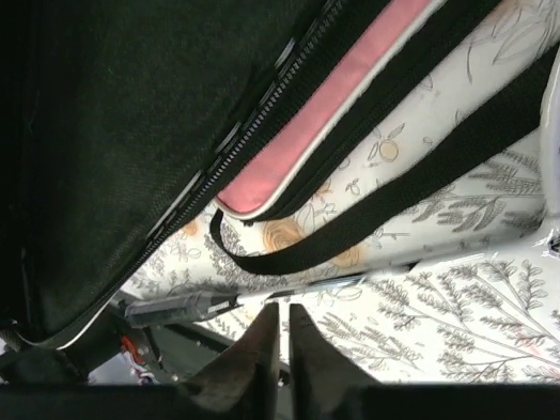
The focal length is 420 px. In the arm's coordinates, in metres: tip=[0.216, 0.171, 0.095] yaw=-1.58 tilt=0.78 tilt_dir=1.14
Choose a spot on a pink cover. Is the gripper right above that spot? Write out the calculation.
Pink cover: at (247, 192)
Where the gripper would land: (398, 228)
Gap right in the image ≈ -0.065 m
Gap up in the image ≈ 0.010 m
Image right, in the arm's axes = (cos(yaw), sin(yaw)) = (cos(-1.58), sin(-1.58)) = (-0.009, -1.000)
Image up, in the arm's axes = (-sin(yaw), cos(yaw)) = (1.000, -0.009)
Move = gap right · image right + gap up · image up = -0.065 · (-0.009, -1.000) + 0.010 · (1.000, -0.009) = (0.011, 0.065) m
Goal = tip + move = (0.216, 0.171) + (0.011, 0.065) = (0.227, 0.236) m
Distance to move = √(0.011² + 0.065²) = 0.066 m
Lined up (within 0.02 m)? 0.066 ≥ 0.02, so no
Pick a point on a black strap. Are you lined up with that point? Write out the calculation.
Black strap: at (511, 114)
Where the gripper would land: (398, 228)
Gap right in the image ≈ 0.037 m
Gap up in the image ≈ 0.059 m
Image right, in the arm's axes = (cos(yaw), sin(yaw)) = (cos(-1.58), sin(-1.58)) = (-0.009, -1.000)
Image up, in the arm's axes = (-sin(yaw), cos(yaw)) = (1.000, -0.009)
Move = gap right · image right + gap up · image up = 0.037 · (-0.009, -1.000) + 0.059 · (1.000, -0.009) = (0.059, -0.038) m
Goal = tip + move = (0.216, 0.171) + (0.059, -0.038) = (0.275, 0.133) m
Distance to move = √(0.059² + (-0.038)²) = 0.070 m
Lined up (within 0.02 m)? 0.070 ≥ 0.02, so no
